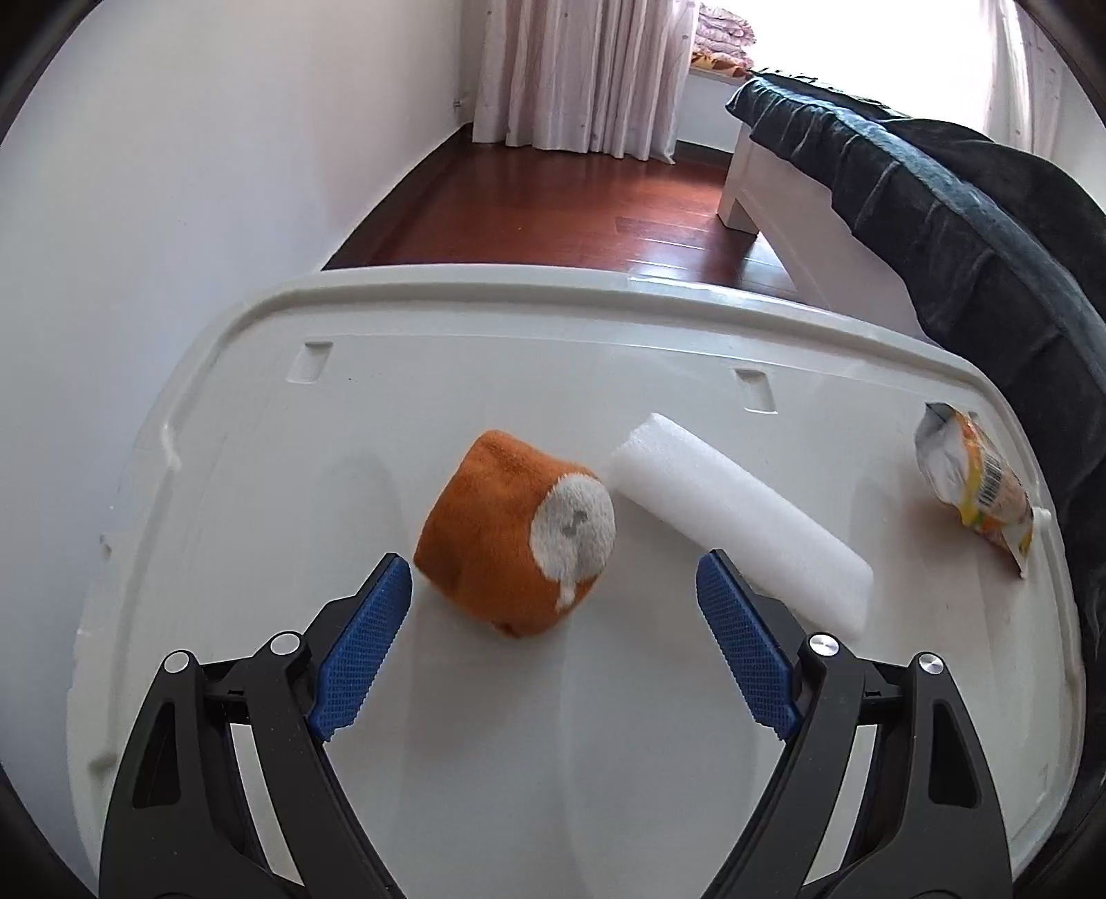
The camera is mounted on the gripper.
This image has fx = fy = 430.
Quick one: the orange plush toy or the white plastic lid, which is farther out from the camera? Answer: the white plastic lid
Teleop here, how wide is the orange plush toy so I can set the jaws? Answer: about 0.050 m
